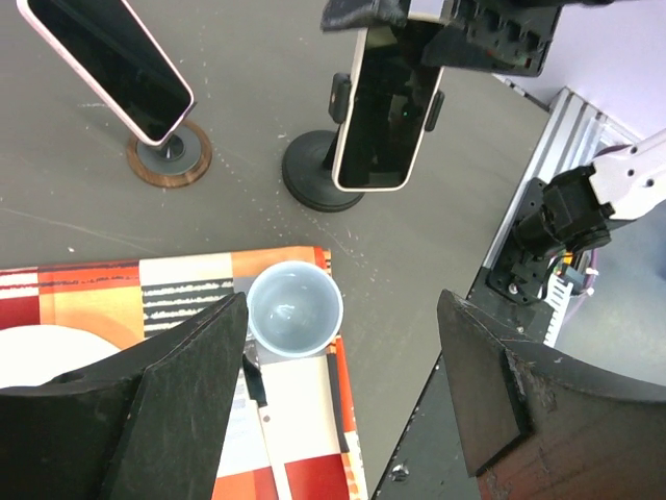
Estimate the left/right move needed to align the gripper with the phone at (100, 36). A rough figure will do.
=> Left by 20 cm
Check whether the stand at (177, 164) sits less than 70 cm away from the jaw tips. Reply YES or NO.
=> YES
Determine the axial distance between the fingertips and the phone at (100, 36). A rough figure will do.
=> 27 cm
